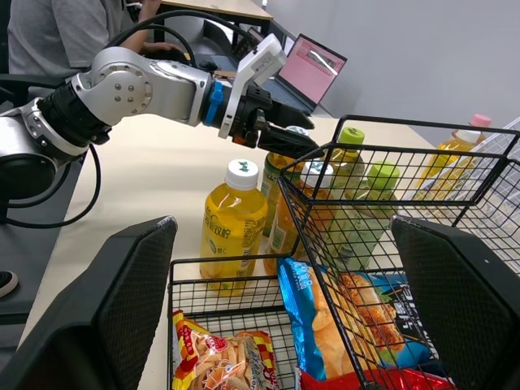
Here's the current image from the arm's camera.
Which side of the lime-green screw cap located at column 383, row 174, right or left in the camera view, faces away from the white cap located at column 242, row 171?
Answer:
Right
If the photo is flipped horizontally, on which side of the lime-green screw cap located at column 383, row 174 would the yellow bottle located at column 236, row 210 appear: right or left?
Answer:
Right
